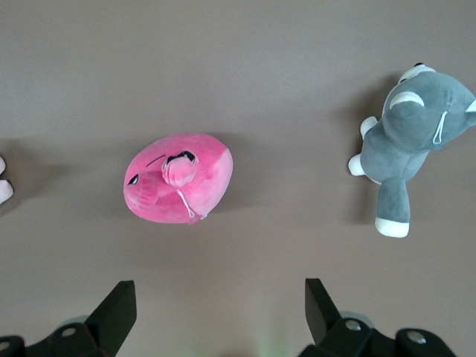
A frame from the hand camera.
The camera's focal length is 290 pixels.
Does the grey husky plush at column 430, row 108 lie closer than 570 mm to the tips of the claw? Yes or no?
yes

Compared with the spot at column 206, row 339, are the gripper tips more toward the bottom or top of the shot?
top

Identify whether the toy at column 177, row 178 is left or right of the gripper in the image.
left

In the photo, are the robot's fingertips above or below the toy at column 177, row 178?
below

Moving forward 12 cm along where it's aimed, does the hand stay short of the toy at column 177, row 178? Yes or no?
yes

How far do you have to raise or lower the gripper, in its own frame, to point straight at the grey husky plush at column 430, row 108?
up: 129 mm

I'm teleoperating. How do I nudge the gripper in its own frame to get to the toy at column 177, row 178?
left: 68 mm; up: 36 mm; forward: 214 mm

